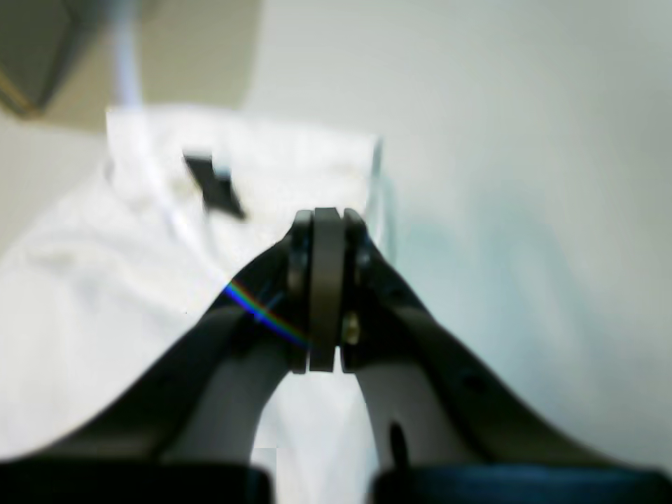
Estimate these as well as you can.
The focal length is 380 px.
dark tag (x, y): column 215, row 185
